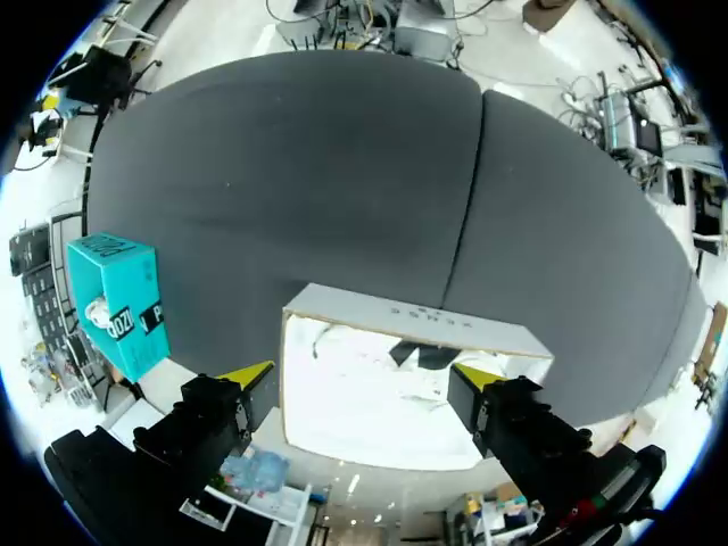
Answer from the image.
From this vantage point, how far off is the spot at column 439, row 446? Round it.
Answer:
It's about 12in away.
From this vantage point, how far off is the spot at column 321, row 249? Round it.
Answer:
It's about 14in away.
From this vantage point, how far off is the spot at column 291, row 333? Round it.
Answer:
It's about 11in away.
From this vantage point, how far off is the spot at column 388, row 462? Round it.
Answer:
It's about 13in away.
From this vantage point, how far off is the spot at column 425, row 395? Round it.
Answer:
It's about 11in away.
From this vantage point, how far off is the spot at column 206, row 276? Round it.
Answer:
It's about 15in away.
